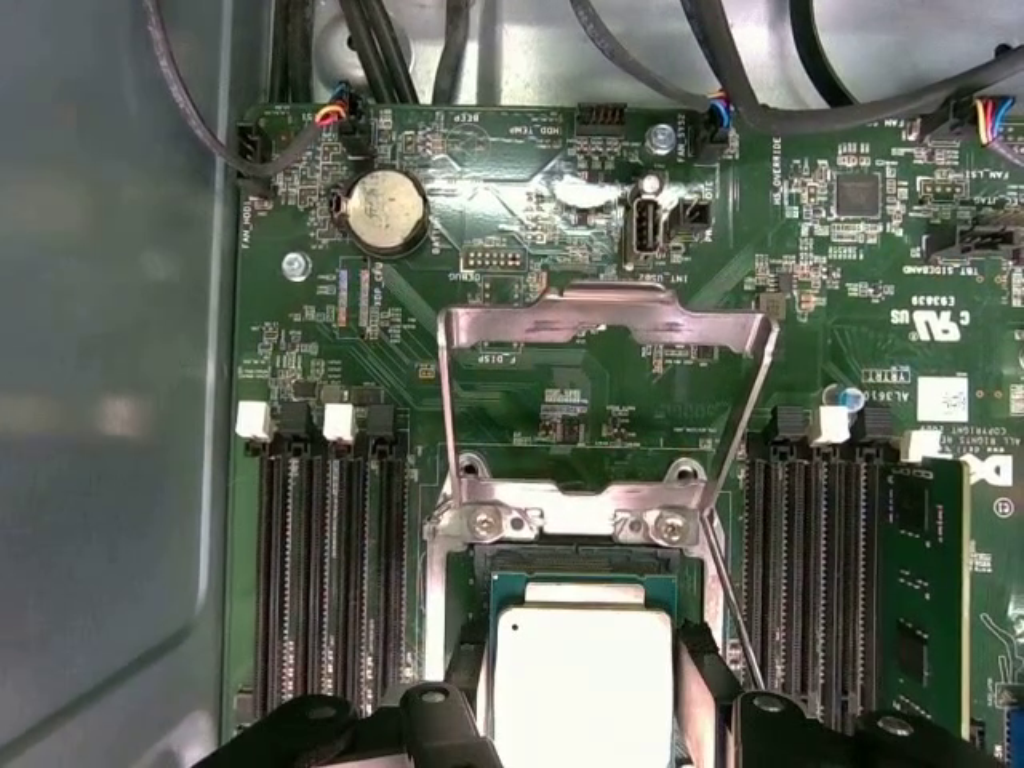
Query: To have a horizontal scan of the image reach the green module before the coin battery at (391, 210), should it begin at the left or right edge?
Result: right
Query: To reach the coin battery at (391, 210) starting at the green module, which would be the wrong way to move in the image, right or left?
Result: right
